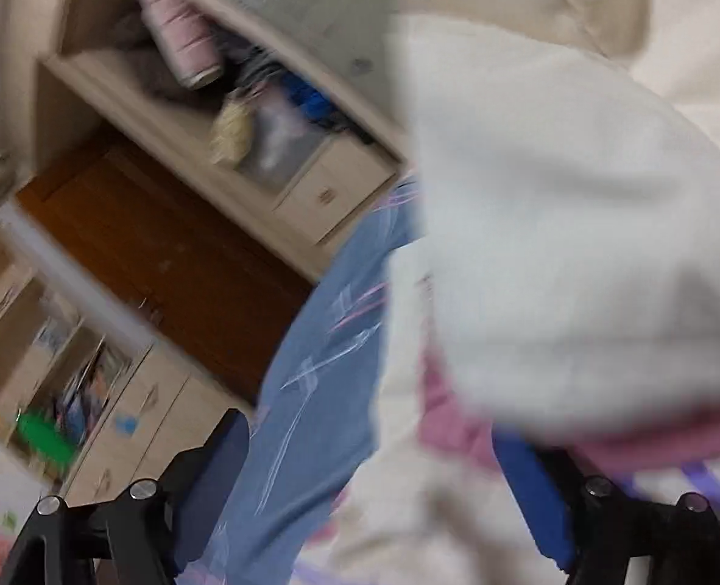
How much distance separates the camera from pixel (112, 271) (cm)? 159.9 cm
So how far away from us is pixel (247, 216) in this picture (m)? 1.259 m
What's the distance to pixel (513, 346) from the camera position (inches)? 3.5 in
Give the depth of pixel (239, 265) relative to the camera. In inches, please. 83.8 in
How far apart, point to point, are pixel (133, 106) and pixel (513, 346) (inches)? 60.6 in
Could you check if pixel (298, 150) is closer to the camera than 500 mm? nope
